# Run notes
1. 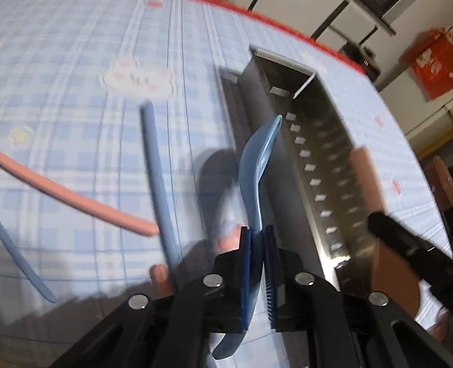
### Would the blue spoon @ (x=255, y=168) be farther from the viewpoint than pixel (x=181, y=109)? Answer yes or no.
no

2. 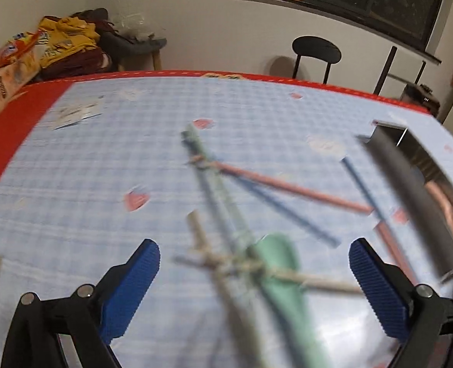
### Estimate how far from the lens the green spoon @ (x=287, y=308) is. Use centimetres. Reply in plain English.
The camera is separated from the green spoon @ (x=287, y=308) by 16.5 centimeters.

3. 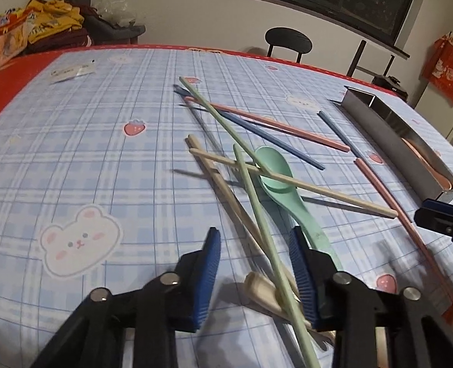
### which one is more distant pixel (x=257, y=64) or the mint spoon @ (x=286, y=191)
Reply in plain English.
Of pixel (x=257, y=64) and the mint spoon @ (x=286, y=191), the one farther from the camera is pixel (x=257, y=64).

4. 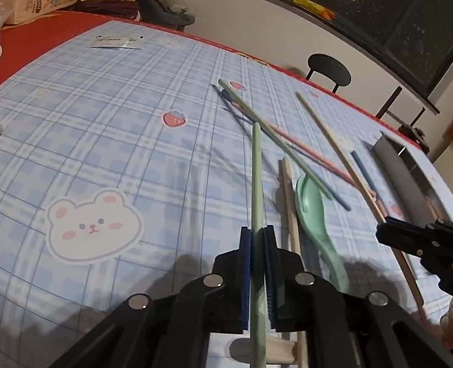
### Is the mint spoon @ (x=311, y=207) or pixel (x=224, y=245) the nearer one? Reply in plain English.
Comparing the mint spoon @ (x=311, y=207) and pixel (x=224, y=245), the smaller distance from the camera belongs to pixel (x=224, y=245).

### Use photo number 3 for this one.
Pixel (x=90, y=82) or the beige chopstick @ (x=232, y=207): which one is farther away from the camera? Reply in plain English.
Looking at pixel (x=90, y=82) and the beige chopstick @ (x=232, y=207), the one further back is pixel (x=90, y=82).

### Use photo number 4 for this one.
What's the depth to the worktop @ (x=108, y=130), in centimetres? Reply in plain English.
Seen from the camera, the worktop @ (x=108, y=130) lies at a depth of 19.4 centimeters.

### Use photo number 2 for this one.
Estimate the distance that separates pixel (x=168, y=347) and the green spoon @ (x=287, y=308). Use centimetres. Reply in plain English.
Pixel (x=168, y=347) and the green spoon @ (x=287, y=308) are 9.8 centimeters apart.

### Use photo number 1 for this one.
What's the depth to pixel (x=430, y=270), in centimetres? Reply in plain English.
The z-distance from the camera to pixel (x=430, y=270) is 9.2 centimeters.

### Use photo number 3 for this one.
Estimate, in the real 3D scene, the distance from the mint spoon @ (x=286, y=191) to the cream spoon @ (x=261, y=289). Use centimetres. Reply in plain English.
The mint spoon @ (x=286, y=191) and the cream spoon @ (x=261, y=289) sit about 9.3 centimeters from each other.

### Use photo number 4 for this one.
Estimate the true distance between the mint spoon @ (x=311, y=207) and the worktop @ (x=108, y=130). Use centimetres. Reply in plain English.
The 3D distance between the mint spoon @ (x=311, y=207) and the worktop @ (x=108, y=130) comes to 19.3 centimeters.

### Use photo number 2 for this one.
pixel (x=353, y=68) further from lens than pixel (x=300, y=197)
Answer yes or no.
yes

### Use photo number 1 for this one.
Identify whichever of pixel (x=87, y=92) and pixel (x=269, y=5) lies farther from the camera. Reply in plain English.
Looking at pixel (x=87, y=92) and pixel (x=269, y=5), the one further back is pixel (x=269, y=5).

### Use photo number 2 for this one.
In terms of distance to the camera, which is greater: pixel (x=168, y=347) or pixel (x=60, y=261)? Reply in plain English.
Of pixel (x=168, y=347) and pixel (x=60, y=261), the one sitting further away is pixel (x=60, y=261).

